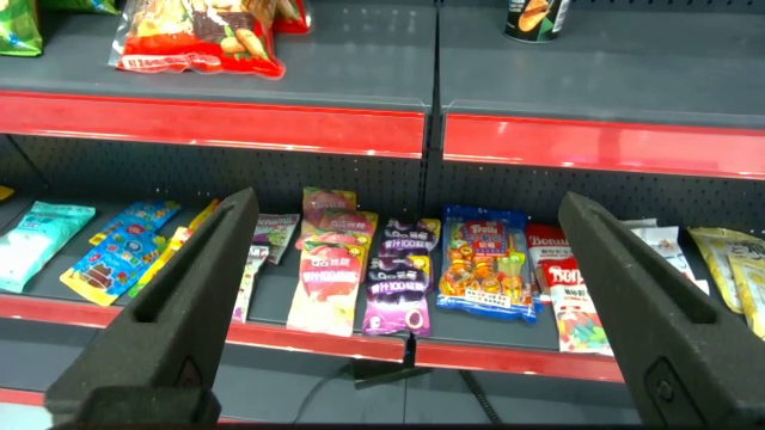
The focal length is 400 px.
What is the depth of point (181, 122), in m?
0.37
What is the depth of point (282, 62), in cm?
41.0
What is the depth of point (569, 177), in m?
0.74
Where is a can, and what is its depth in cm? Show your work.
Position in the image: (540, 28)
Endpoints: (506, 21), (563, 21)
Size in the image = 563 − 506 = 57 px
True size ≈ 6.1 cm
Depth = focal length × true size / size in the image = 400 × 6.1 / 57 = 42.8 cm
